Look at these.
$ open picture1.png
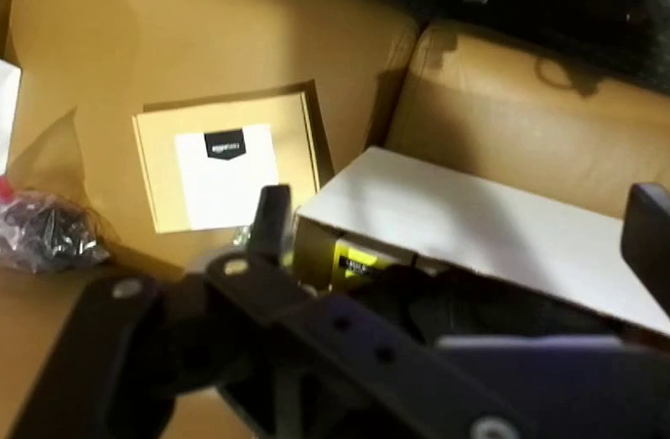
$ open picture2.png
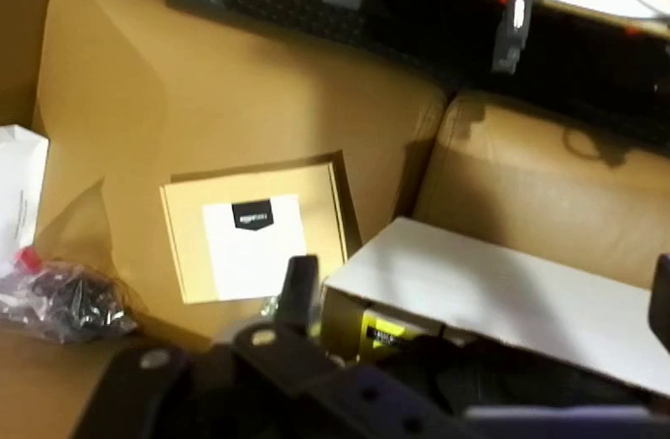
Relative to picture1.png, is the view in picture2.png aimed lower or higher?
higher

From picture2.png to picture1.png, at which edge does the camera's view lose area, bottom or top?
top

